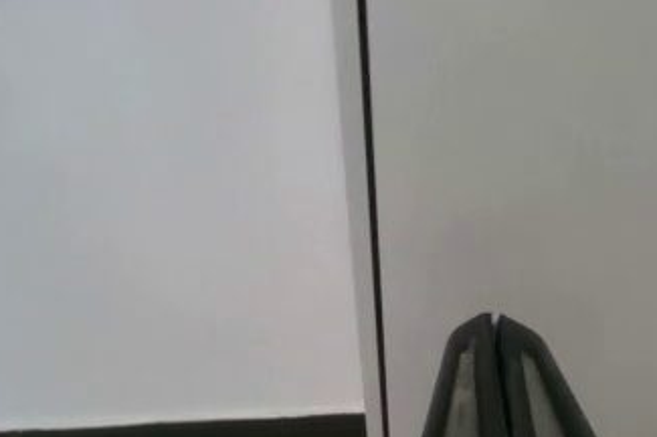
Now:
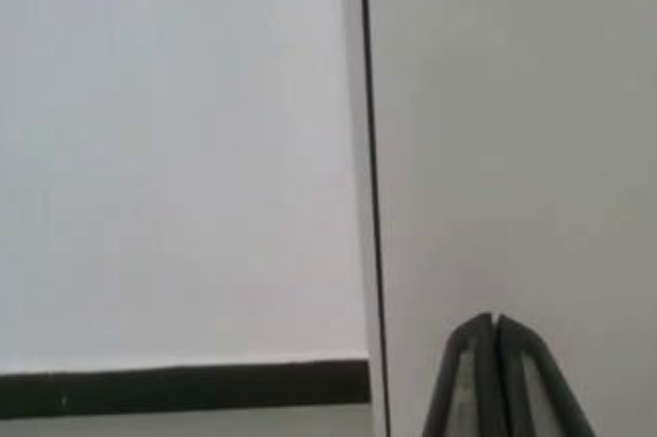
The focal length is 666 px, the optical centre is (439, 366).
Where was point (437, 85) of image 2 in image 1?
[450, 168]
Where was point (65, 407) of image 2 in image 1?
out of view
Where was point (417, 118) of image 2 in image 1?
[424, 206]
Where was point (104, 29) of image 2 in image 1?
[64, 64]
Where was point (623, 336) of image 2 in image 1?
out of view
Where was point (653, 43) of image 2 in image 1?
out of view
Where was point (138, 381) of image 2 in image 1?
out of view
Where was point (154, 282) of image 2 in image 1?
[131, 335]
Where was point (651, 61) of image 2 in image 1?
out of view
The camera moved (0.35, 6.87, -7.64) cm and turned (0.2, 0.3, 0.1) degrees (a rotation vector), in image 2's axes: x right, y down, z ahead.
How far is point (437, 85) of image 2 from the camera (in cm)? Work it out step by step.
Same point in image 1: (450, 168)
Lens distortion: small
Without the rotation = (450, 168) rotated by (-0.2, -0.3, -0.1) degrees = (446, 171)
Shift in y = 171 - 85 = 86 px
Pixels from centre = 171 - 366 = -195 px
Depth = (focal length * move down - pixels from centre * move ahead) / shift = (666 * 6.87 - (-195) * (-7.64)) / 86 = (4575.42 - 1489.8) / 86 = 3085.62 / 86 = 35.9 cm
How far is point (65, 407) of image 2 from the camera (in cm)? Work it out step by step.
Same point in image 1: out of view, so can't triangulate
Estimated depth ~ 85.9 cm
